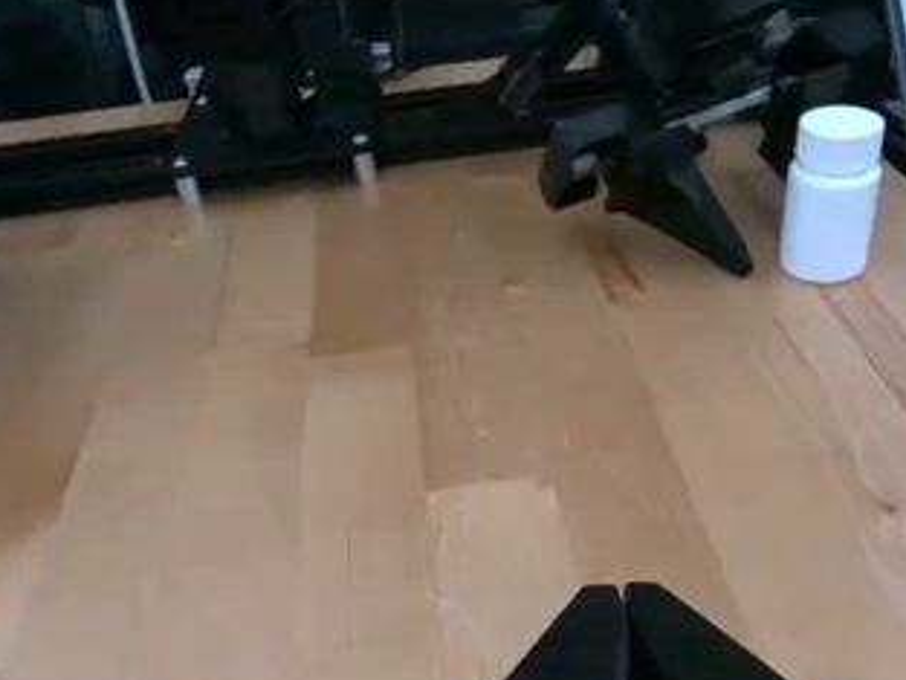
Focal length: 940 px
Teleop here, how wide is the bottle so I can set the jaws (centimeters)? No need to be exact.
~4 cm
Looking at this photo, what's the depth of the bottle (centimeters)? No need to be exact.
~42 cm
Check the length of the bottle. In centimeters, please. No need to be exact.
~8 cm
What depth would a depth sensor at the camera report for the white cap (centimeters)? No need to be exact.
~41 cm
